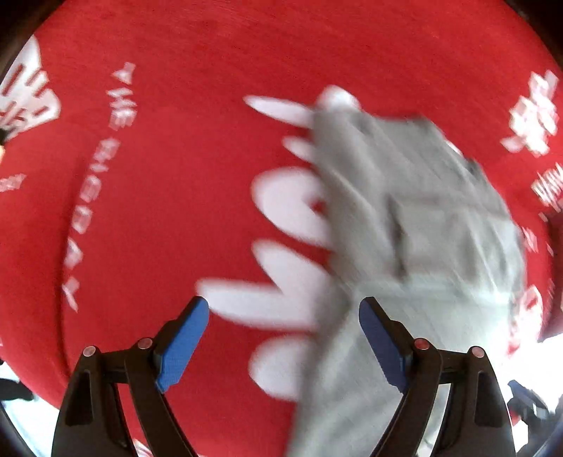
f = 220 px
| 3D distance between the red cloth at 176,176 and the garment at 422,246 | 235 millimetres. |
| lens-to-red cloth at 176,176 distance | 167 millimetres. |
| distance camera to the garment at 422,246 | 177 millimetres. |
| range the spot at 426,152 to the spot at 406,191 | 79 millimetres. |
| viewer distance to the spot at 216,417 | 130 millimetres. |
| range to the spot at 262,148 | 182 millimetres. |
